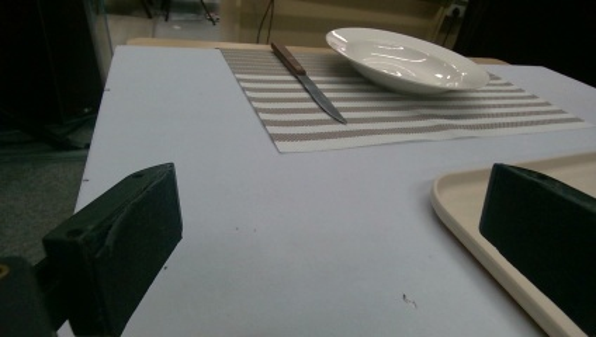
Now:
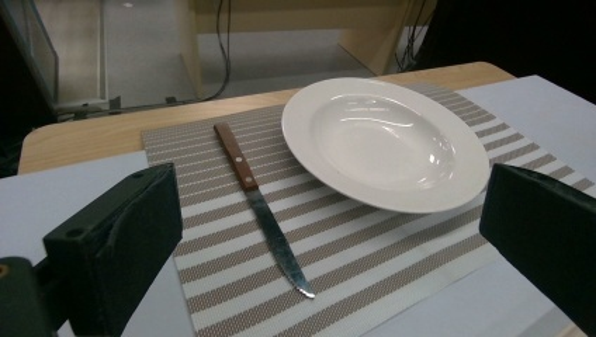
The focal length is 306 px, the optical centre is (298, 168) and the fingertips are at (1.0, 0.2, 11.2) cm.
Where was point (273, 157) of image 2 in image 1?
[316, 67]
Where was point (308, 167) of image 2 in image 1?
[347, 56]
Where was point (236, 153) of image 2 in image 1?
[289, 55]
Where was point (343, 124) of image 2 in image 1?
[373, 56]
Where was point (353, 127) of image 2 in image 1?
[379, 59]
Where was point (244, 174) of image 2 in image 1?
[295, 64]
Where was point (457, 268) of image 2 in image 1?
[461, 133]
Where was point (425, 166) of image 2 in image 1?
[434, 78]
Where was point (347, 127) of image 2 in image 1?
[375, 59]
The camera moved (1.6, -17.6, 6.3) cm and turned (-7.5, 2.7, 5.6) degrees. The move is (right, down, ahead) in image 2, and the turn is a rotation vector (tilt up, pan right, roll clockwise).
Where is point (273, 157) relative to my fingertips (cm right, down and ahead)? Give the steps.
In image 1: (316, 67)
Lens distortion: small
Corrected for the turn = (316, 67) rotated by (7.5, -2.7, -5.6) degrees = (290, 20)
Shift in y = 20 - 157 = -137 px
Pixels from centre = 20 - 168 = -148 px
Depth = (focal length * move down - pixels from centre * move ahead) / shift = (306 * (-17.6) - (-148) * 6.3) / (-137) = (-5385.6 - (-932.4)) / (-137) = -4453.2 / (-137) = 32.5 cm
Right of the camera = (x - centre x) * depth / focal length = (273 - 298) * 32.5 / 306 = -2.7 cm
Down from the camera = (y - centre y) * depth / focal length = (157 - 168) * 32.5 / 306 = -1.2 cm
Offset = (right, down, depth) - fingertips = (-2.7, -1.2, 32.5) - (1.0, 0.2, 11.2) = (-3.7, -1.4, 21.3) cm
Would closing now pinch that exact spot? no
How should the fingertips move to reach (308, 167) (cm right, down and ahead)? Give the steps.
In image 1: (347, 56)
Lens distortion: small
Corrected for the turn = (347, 56) rotated by (7.5, -2.7, -5.6) degrees = (321, 5)
Shift in y = 5 - 167 = -162 px
Pixels from centre = 5 - 168 = -163 px
Depth = (focal length * move down - pixels from centre * move ahead) / shift = (306 * (-17.6) - (-163) * 6.3) / (-162) = (-5385.6 - (-1026.9)) / (-162) = -4358.7 / (-162) = 26.9 cm
Right of the camera = (x - centre x) * depth / focal length = (308 - 298) * 26.9 / 306 = 0.9 cm
Down from the camera = (y - centre y) * depth / focal length = (167 - 168) * 26.9 / 306 = -0.1 cm
Offset = (right, down, depth) - fingertips = (0.9, -0.1, 26.9) - (1.0, 0.2, 11.2) = (-0.1, -0.3, 15.7) cm
Would closing now pinch that exact spot? no
